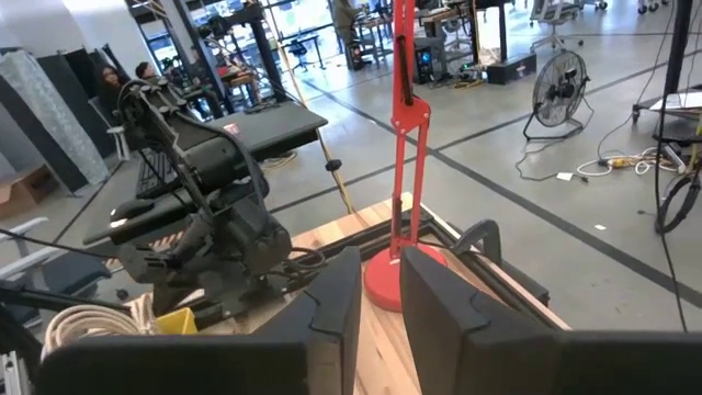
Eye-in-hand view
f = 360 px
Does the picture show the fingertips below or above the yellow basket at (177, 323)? Above.
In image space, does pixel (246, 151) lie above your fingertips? Yes.
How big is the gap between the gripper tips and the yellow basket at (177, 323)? 43.7 cm.
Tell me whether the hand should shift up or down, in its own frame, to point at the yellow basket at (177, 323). Down.
